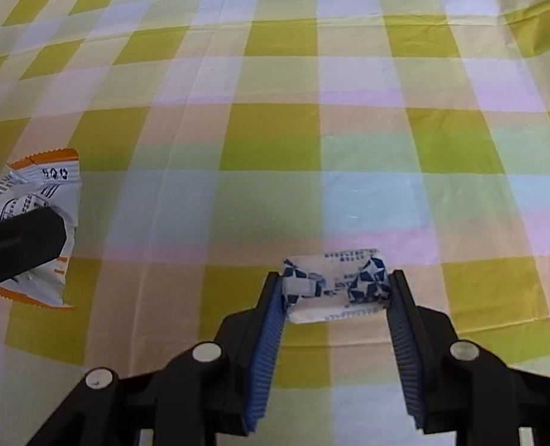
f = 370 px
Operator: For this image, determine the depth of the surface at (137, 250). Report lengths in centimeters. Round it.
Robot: 18 cm
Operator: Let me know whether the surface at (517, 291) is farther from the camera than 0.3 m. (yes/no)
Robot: no
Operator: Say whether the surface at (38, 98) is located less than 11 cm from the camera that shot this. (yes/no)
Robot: no
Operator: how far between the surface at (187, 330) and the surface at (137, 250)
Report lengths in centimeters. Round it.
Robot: 5 cm
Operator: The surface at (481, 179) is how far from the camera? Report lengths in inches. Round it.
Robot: 7 in
